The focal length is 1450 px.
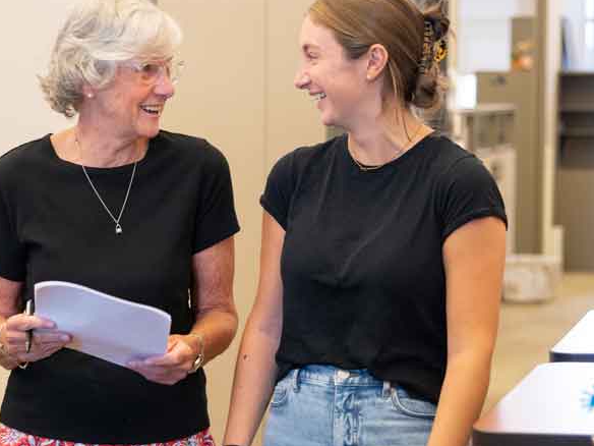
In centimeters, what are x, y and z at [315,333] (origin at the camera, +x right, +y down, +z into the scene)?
(3, 16, 217)

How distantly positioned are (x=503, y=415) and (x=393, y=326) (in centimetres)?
27

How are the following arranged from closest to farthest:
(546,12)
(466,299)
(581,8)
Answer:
(466,299), (546,12), (581,8)

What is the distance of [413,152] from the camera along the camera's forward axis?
2196 millimetres

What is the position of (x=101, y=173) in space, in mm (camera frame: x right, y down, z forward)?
(-323, -81, 2393)

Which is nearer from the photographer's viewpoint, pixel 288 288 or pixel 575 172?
pixel 288 288

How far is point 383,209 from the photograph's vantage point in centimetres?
218

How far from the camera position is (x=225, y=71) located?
406 cm

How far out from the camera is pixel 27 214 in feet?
7.83

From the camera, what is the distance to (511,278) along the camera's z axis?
11.3 meters

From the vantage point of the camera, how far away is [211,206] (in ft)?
7.99

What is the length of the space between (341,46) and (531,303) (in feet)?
30.6

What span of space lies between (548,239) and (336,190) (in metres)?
11.1

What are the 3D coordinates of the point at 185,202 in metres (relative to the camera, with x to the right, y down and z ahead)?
(-0.18, -0.03, 2.40)

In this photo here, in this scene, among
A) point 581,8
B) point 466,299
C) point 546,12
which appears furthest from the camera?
point 581,8

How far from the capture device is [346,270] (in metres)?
2.14

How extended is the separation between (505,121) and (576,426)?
33.3 feet

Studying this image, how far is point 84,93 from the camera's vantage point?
7.85 ft

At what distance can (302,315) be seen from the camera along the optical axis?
219 centimetres

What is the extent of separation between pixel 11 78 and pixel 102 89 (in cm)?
137

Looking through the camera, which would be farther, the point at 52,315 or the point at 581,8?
the point at 581,8

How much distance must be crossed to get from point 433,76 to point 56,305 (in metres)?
0.68

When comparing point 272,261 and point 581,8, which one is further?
point 581,8
